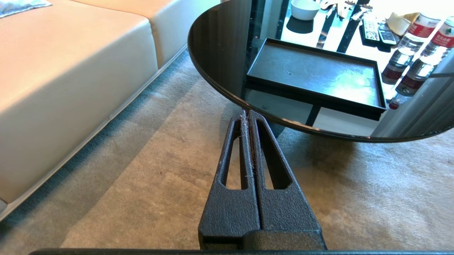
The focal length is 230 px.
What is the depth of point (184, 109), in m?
1.185
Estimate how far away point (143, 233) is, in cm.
74.5
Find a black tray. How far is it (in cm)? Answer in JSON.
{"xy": [328, 79], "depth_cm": 64.9}
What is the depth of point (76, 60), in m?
0.700
